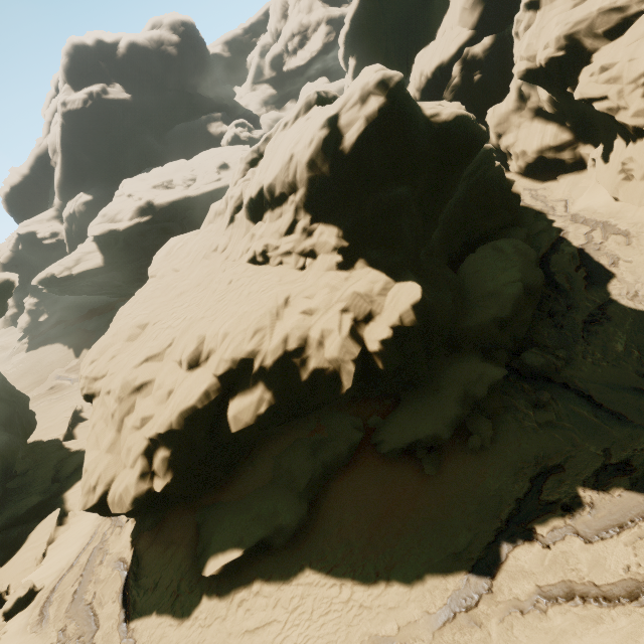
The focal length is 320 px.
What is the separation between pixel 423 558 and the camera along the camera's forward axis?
947cm

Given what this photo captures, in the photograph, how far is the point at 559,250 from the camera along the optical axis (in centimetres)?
1700

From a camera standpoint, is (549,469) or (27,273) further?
(27,273)

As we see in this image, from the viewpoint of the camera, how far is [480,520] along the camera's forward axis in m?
9.69

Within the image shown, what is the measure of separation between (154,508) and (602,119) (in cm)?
2975

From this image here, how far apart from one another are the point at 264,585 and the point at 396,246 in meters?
12.3

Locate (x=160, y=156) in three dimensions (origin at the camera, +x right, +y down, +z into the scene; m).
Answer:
(-33.70, -34.54, 67.19)

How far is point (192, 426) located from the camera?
39.1 ft

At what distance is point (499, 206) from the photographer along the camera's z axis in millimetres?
19484

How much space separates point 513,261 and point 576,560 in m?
11.6

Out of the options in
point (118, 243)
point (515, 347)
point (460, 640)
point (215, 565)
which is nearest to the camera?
point (460, 640)

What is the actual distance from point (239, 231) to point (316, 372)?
426 inches

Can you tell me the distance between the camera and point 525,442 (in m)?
10.5

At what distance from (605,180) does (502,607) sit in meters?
20.9

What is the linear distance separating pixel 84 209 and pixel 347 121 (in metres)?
68.9

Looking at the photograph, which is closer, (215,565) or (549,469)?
(549,469)

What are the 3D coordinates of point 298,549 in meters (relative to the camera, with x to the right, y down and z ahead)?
(-0.79, 7.59, 10.72)

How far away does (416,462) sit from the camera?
1115 centimetres

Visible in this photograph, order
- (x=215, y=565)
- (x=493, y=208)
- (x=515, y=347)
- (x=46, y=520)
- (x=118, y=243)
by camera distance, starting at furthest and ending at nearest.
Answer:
1. (x=118, y=243)
2. (x=46, y=520)
3. (x=493, y=208)
4. (x=515, y=347)
5. (x=215, y=565)

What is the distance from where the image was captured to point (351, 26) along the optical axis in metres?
36.0

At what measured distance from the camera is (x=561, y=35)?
16953 mm

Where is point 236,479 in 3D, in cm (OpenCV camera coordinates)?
(-339, 627, 1283)

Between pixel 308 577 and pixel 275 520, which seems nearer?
pixel 308 577
